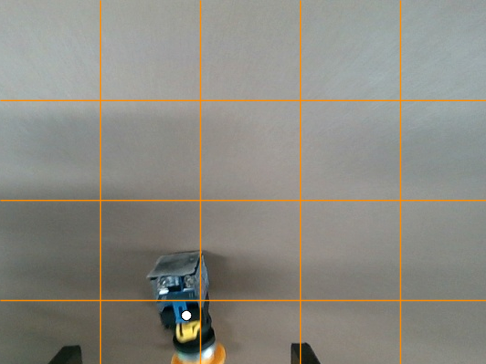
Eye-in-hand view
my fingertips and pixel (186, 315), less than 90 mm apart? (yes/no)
yes

